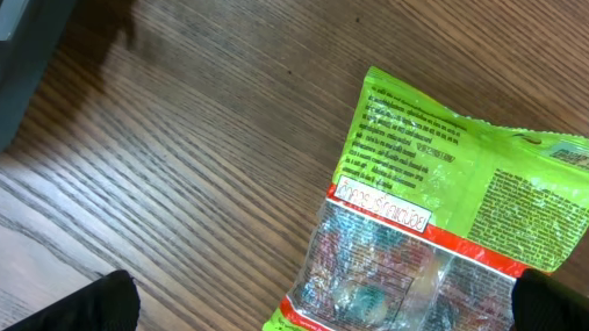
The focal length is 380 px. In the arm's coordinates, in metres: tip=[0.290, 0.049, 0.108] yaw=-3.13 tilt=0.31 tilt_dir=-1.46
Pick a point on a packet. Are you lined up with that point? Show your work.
Packet: pixel (464, 201)
Where the gripper would land: (332, 193)
Gap right in the picture ≈ 0.066 m
Gap up in the picture ≈ -0.001 m
Picture right, in the arm's axes = (cos(yaw), sin(yaw)) = (cos(-3.13), sin(-3.13)) = (-1.000, -0.012)
Picture up, in the arm's axes = (-sin(yaw), cos(yaw)) = (0.012, -1.000)
Move = gap right × picture right + gap up × picture up = 0.066 × (-1.000, -0.012) + (-0.001) × (0.012, -1.000) = (-0.066, 0.000) m
New position = tip + move = (0.290, 0.049) + (-0.066, 0.000) = (0.224, 0.049) m
Length of the move = √((-0.066)² + 0.000²) = 0.066 m
Lined up (within 0.02 m)? 0.066 ≥ 0.02, so no
